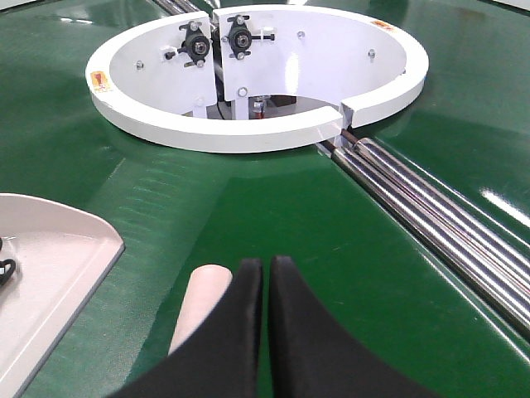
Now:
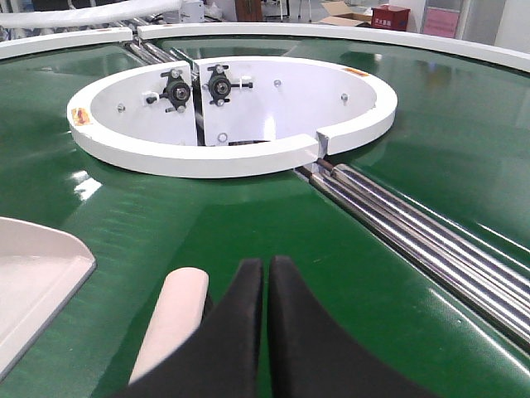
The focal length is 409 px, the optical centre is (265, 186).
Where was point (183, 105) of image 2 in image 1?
[202, 59]
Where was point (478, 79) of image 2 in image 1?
[517, 33]
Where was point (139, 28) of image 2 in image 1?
out of view
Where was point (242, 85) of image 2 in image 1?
[263, 37]
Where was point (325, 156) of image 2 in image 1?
[349, 127]
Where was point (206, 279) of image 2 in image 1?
[230, 276]
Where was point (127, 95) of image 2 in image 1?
[145, 51]
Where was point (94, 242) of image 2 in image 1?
[121, 222]
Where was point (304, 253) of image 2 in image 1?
[324, 239]
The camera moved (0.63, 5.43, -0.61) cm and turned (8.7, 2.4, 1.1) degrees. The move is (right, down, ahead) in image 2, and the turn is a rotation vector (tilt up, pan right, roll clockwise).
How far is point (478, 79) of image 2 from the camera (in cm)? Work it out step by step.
Match in image 1: (517, 33)
Lens distortion: small
Corrected for the turn = (517, 33) rotated by (-8.7, -2.4, -1.1) degrees = (482, 99)
Shift in y = 99 - 79 = 20 px
Pixels from centre = 99 - 186 = -87 px
Depth = (focal length * move down - pixels from centre * move ahead) / shift = (409 * 5.43 - (-87) * (-0.61)) / 20 = (2220.87 - 53.07) / 20 = 2167.8 / 20 = 108.4 cm
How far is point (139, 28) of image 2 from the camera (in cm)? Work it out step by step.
Match in image 1: out of view, so can't triangulate
Estimated depth: about 144.5 cm
